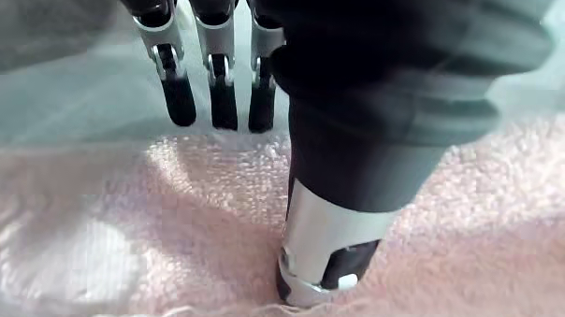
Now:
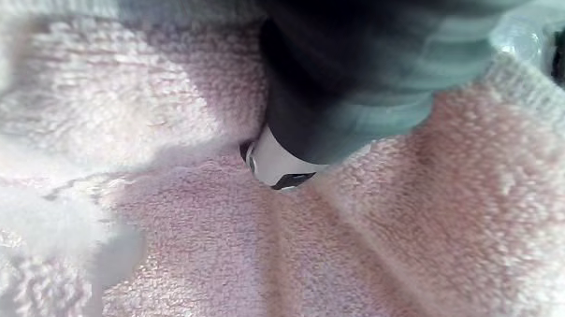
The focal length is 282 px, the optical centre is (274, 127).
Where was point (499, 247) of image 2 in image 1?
out of view
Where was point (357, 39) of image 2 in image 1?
on the gripper
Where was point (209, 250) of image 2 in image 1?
out of view
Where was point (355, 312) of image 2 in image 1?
out of view
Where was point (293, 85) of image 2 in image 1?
moved
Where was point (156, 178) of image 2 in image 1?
out of view
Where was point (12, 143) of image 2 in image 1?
out of view
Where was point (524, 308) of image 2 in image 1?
out of view
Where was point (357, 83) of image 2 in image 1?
on the gripper
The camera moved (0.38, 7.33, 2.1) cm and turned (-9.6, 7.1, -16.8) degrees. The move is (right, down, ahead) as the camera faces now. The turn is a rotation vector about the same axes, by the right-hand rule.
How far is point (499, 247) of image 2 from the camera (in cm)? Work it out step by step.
Same point in image 1: out of view, so can't triangulate
Depth: about 9.5 cm
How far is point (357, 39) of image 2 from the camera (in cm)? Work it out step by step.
Same point in image 1: it moves with the camera, so can't triangulate
Depth: about 6.2 cm
